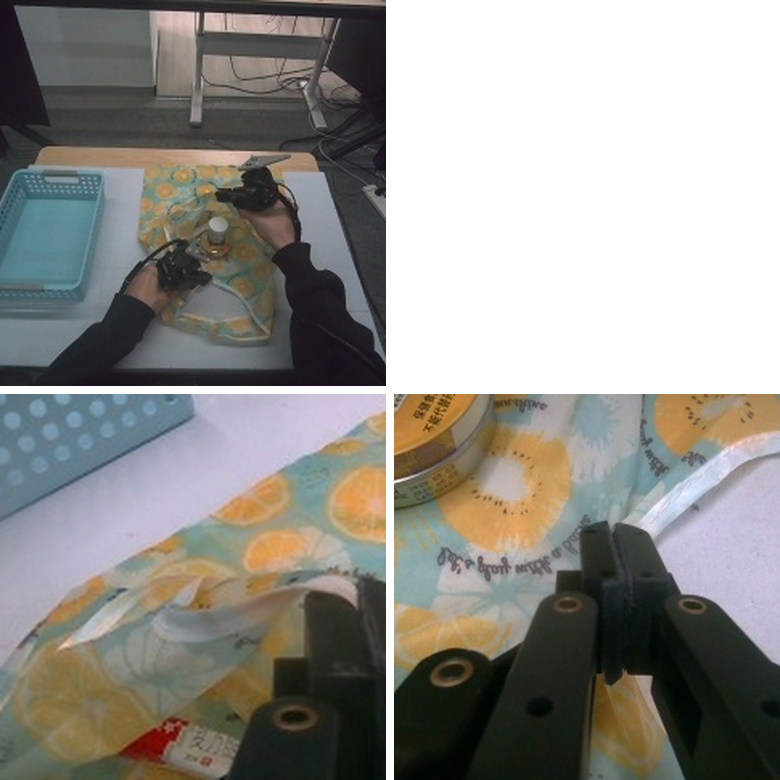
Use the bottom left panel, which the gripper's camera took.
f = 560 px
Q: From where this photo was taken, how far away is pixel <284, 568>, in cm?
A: Approximately 27 cm
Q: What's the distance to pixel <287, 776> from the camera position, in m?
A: Approximately 0.06 m
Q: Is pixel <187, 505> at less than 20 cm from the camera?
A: Nope
